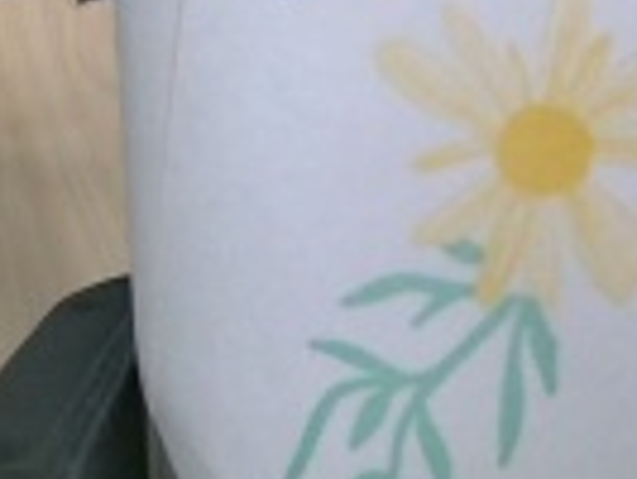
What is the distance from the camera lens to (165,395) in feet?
0.22

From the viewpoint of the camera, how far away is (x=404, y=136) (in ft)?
0.19

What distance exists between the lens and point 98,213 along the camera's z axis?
1.112 ft

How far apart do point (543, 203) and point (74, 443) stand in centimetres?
3.1

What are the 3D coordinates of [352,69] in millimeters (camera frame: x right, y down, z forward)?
(2, -9, 59)

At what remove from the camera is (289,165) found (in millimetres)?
60

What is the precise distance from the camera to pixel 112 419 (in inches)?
2.72

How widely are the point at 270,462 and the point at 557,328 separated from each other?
18 mm

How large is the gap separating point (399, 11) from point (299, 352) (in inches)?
0.78

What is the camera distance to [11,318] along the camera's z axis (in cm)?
31.0

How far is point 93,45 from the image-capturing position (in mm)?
420

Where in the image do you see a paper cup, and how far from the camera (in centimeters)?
(481, 304), 5.6 centimeters

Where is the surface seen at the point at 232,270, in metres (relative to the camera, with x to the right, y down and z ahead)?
(-0.005, 0.002, 0.062)

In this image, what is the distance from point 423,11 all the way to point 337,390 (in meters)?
0.02

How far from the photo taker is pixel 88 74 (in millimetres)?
405
